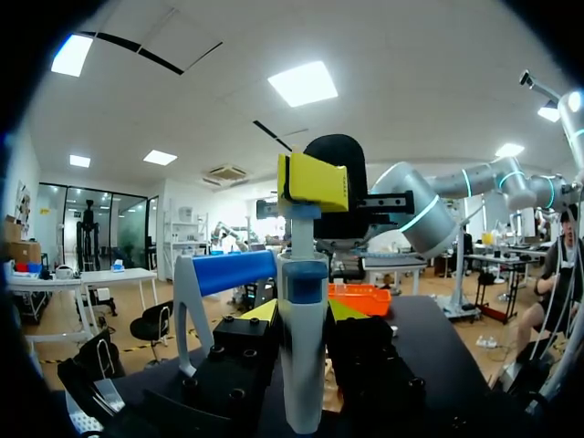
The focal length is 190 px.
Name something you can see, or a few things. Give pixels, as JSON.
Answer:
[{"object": "pipette", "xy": [303, 347]}]

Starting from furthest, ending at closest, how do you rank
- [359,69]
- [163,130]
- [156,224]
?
[156,224] → [163,130] → [359,69]

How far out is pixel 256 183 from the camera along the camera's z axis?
4.84 m

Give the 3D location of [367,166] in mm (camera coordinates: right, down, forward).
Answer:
(1416, -1330, 3846)

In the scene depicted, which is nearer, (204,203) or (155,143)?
(155,143)

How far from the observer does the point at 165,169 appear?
11.135ft

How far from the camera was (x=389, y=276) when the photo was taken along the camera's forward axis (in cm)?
380.9

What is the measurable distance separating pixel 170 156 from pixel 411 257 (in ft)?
14.11

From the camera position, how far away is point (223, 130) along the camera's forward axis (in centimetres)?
241.8

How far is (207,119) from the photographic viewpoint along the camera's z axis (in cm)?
208.4

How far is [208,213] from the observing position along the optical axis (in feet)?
16.55

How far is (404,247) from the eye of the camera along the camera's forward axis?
479.7 cm

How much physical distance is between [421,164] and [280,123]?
10.035 ft

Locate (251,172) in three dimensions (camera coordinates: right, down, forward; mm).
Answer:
(-1192, -1331, 4407)

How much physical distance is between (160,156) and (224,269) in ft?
12.16

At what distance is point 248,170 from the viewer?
419.7 cm

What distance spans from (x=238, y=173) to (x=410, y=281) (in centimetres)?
462.1

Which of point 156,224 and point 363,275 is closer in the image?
point 363,275
